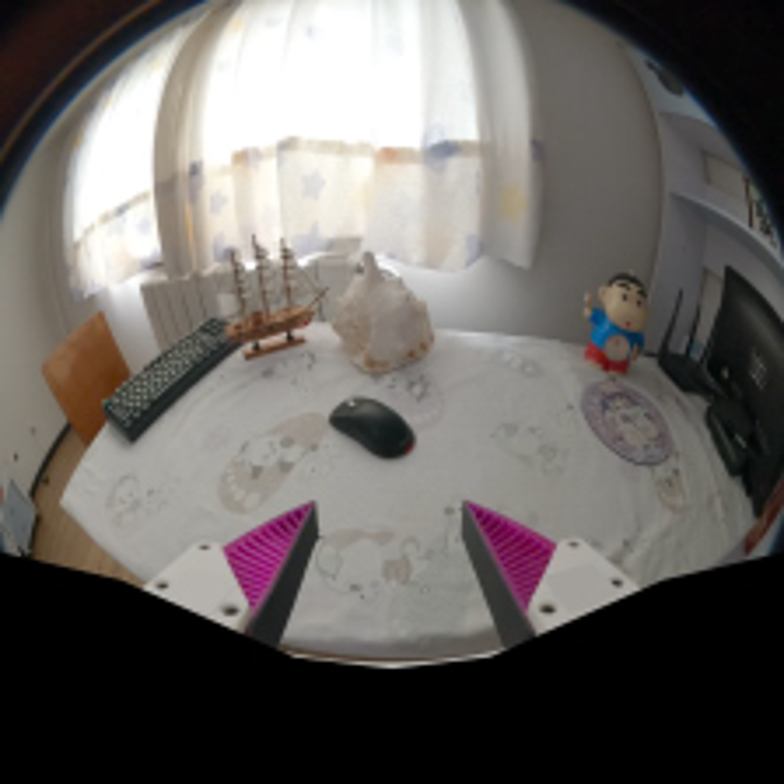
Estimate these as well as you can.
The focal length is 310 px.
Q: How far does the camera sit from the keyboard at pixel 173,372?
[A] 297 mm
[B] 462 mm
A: [B]
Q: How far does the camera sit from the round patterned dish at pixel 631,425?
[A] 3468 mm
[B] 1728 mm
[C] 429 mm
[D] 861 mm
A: [C]
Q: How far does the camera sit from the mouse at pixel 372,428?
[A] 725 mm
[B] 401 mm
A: [B]
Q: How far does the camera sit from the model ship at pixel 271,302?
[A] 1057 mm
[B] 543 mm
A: [B]
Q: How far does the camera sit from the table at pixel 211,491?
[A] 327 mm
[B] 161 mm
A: [A]
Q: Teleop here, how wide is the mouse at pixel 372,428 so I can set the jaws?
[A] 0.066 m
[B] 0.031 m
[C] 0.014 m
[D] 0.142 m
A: [A]
